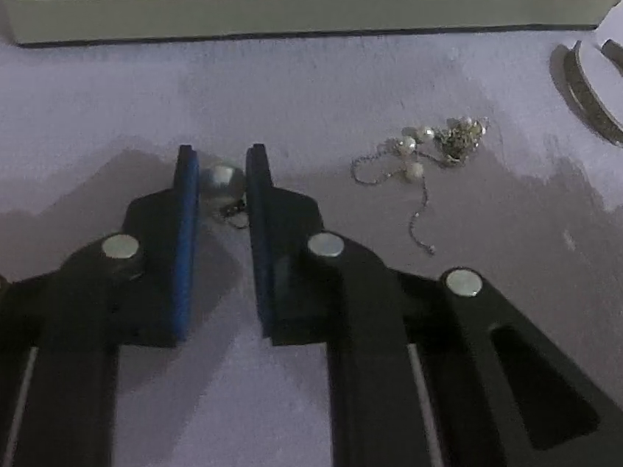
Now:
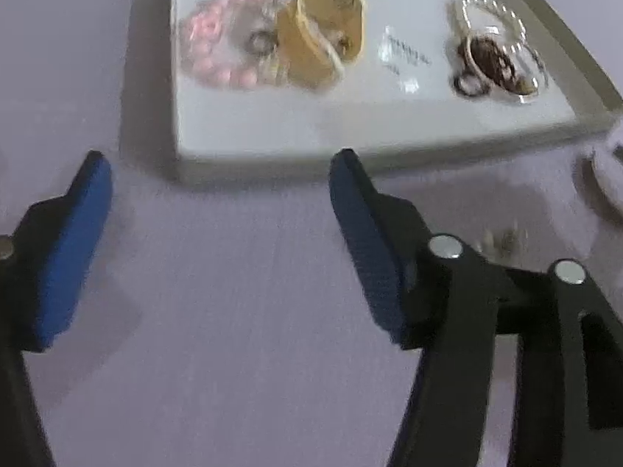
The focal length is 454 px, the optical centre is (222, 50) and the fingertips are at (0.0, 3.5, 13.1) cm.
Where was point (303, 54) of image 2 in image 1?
out of view
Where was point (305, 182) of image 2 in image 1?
[182, 40]
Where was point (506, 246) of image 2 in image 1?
[453, 142]
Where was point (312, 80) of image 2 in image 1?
out of view
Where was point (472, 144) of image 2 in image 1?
out of view
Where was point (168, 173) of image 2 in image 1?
[5, 28]
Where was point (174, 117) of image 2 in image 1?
out of view
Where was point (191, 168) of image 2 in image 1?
[18, 13]
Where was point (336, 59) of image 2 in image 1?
out of view
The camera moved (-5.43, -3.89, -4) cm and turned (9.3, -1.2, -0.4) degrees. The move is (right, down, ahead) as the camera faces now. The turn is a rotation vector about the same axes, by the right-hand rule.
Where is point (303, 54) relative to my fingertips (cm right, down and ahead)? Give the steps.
Match in image 1: out of view, so can't triangulate
Depth by eye: about 24.4 cm
Right of the camera = (x - centre x) * depth / focal length = (303 - 222) * 24.4 / 454 = 4.4 cm
Down from the camera = (y - centre y) * depth / focal length = (54 - 50) * 24.4 / 454 = 0.2 cm
From the fingertips = (right, down, depth) - fingertips = (4.4, 0.2, 24.4) - (0.0, 3.5, 13.1) = (4.4, -3.3, 11.3) cm
Between the fingers? no
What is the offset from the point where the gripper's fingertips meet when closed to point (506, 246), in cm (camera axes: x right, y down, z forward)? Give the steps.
Match in image 1: (453, 142)
Lens distortion: too large to triangulate
Depth by eye: about 17.5 cm
Right of the camera: about 13.9 cm
Down from the camera: about 9.6 cm
From the fingertips = (right, down, depth) - fingertips = (13.9, 9.6, 17.5) - (0.0, 3.5, 13.1) = (13.9, 6.1, 4.4) cm
Between the fingers? no
